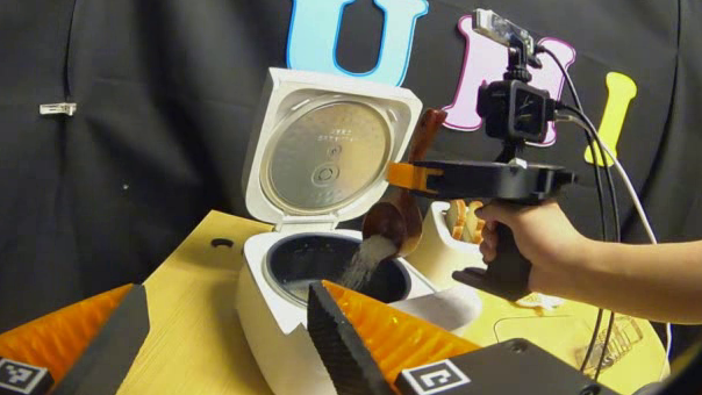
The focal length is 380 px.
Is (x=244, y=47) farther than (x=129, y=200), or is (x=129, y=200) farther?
(x=129, y=200)

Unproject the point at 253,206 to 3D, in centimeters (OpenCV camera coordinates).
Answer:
(-13.7, 1.5, 52.0)

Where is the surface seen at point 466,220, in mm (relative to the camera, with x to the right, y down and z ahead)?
(221, 56, 682)

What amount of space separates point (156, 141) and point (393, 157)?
57.9 centimetres

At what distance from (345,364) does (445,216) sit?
0.65m

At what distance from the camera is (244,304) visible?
0.49m

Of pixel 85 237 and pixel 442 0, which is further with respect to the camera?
pixel 85 237

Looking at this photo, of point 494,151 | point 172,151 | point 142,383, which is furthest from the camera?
point 494,151

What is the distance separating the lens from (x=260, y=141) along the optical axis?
45.4cm

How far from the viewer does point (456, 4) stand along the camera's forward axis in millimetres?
755

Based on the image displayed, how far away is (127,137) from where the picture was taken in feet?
2.52

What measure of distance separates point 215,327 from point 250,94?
55.8 cm

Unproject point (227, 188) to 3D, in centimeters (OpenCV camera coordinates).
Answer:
(-30.0, -2.1, 87.3)

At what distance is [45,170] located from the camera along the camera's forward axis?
667 millimetres

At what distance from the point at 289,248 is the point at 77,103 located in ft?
2.16

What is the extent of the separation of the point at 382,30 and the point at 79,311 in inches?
32.52

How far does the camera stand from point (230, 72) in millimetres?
743

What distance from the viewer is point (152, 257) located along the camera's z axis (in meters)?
0.94

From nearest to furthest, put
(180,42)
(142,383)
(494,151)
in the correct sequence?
(142,383) → (180,42) → (494,151)

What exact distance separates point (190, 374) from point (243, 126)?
2.000ft

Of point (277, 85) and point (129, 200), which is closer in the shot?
point (277, 85)

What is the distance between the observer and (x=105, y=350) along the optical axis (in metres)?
0.09

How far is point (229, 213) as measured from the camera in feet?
2.99
